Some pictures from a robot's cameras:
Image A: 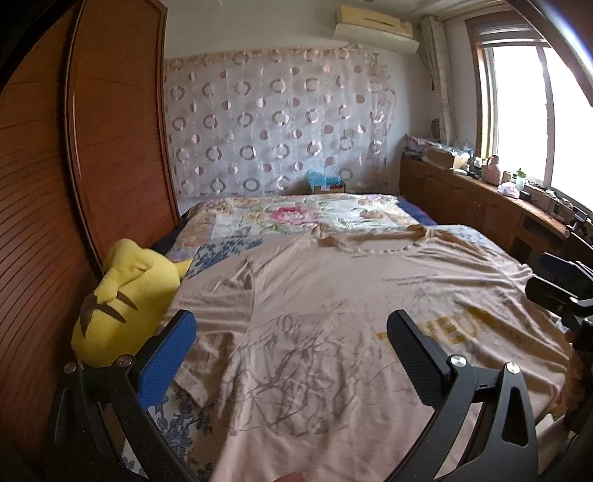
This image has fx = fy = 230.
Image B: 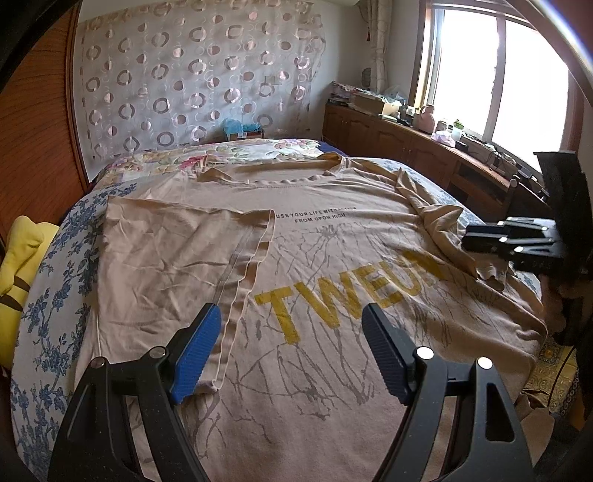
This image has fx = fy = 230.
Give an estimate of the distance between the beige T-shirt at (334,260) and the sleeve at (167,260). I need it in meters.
0.15
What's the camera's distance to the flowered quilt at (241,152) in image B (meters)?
1.16
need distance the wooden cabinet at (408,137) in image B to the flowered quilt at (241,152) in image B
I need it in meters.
1.11
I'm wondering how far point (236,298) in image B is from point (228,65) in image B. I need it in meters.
2.04
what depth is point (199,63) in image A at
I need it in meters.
1.43
